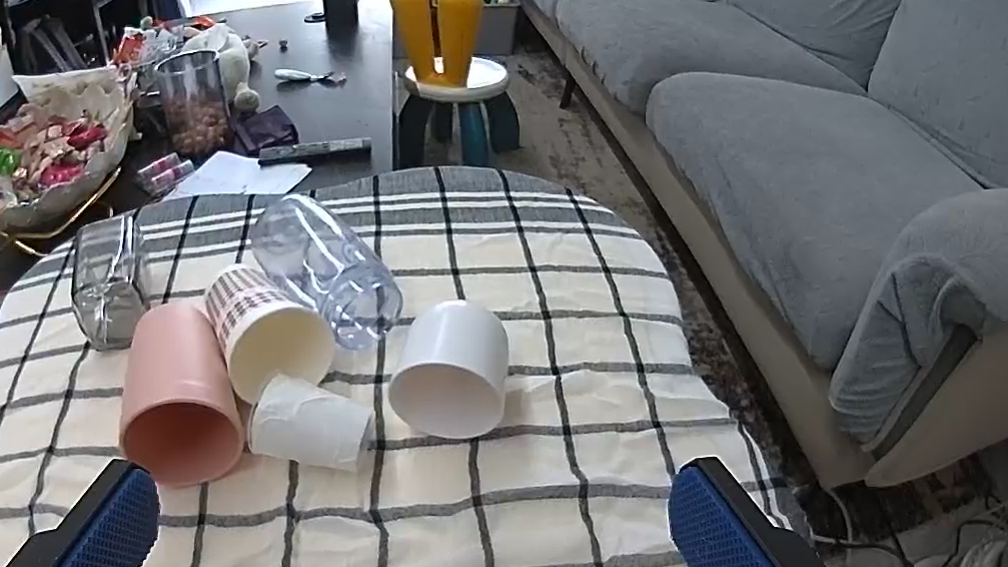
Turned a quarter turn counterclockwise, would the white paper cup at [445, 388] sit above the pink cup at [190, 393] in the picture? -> yes
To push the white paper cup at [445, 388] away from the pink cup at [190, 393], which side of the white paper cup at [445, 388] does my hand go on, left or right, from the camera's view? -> left
